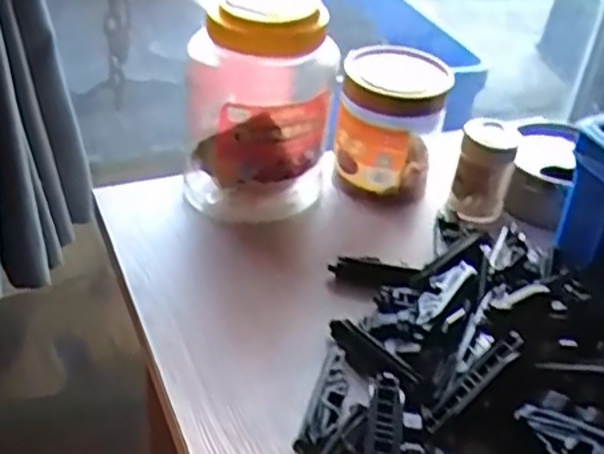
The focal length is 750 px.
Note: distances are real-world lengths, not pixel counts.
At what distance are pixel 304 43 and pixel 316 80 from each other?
0.06m

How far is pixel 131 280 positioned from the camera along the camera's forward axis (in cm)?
53.9

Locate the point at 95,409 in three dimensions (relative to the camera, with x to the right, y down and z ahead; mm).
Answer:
(-368, 325, 1328)

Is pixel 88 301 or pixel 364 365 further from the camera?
pixel 88 301

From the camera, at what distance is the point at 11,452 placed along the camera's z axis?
4.415 ft

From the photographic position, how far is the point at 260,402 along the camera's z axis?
469 millimetres

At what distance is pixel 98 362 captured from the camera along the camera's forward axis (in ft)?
4.29

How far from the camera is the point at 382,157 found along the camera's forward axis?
2.023 ft

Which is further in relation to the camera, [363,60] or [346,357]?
[363,60]

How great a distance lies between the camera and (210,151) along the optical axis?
587mm

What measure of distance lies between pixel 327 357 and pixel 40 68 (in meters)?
0.49

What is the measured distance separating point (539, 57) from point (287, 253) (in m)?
2.40

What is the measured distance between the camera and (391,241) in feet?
2.15

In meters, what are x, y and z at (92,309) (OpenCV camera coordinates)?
(-0.352, 0.139, 1.253)

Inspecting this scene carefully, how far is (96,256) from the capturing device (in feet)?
3.77

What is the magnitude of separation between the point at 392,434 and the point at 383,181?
25.6cm

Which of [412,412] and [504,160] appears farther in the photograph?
[504,160]

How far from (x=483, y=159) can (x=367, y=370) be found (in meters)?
0.23

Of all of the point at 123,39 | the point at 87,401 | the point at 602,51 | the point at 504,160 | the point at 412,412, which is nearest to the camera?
the point at 412,412

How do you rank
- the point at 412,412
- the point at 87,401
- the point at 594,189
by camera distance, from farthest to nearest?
the point at 87,401, the point at 594,189, the point at 412,412

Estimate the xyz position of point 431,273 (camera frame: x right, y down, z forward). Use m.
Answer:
(0.090, 0.033, 0.528)

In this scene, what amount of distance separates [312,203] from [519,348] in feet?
0.81

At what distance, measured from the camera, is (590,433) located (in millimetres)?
399
